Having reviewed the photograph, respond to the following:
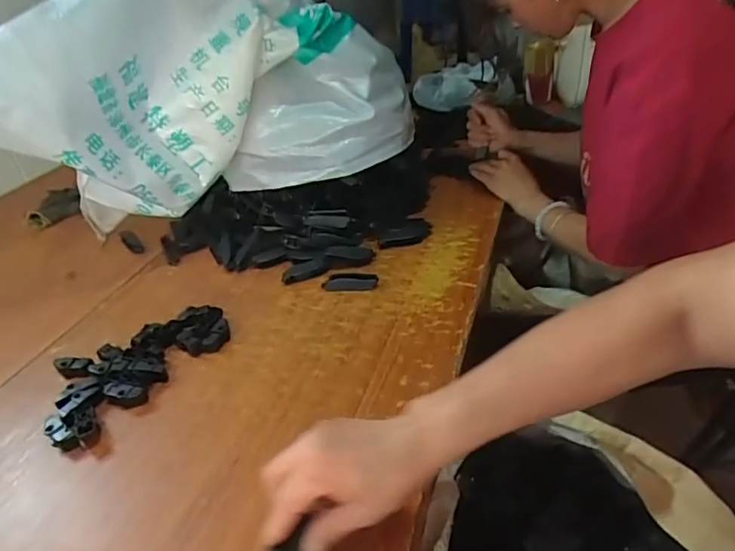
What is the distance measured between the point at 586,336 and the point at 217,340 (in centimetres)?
41.3

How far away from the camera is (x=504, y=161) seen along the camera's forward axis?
0.851 meters

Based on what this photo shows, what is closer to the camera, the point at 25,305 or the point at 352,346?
the point at 352,346

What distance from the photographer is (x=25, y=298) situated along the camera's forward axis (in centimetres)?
74.6

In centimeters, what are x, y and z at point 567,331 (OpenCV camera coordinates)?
(14.8, 4.2, 38.2)

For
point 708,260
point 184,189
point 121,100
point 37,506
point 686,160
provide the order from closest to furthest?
point 708,260 < point 37,506 < point 686,160 < point 121,100 < point 184,189

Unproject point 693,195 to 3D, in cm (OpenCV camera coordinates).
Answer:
(37.3, -9.2, 59.0)

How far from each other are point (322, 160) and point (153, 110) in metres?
0.233

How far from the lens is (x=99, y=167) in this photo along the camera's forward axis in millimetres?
635

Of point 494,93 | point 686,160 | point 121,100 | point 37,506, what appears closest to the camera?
point 37,506

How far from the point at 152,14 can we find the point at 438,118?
71.9 cm

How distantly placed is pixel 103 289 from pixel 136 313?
4.44 inches

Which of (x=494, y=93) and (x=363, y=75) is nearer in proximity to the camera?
(x=363, y=75)

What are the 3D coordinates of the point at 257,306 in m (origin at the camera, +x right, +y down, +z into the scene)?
(-0.145, 0.040, 0.683)

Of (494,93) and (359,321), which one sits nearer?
(359,321)

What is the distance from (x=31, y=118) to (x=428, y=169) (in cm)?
59.5

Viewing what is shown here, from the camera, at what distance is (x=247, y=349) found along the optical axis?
0.614m

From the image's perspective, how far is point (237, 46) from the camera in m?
0.679

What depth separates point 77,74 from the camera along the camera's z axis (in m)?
0.595

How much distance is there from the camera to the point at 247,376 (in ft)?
1.870

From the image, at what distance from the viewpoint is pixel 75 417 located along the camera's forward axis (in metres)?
0.526

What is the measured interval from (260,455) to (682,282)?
381mm

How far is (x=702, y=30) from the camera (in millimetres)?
533
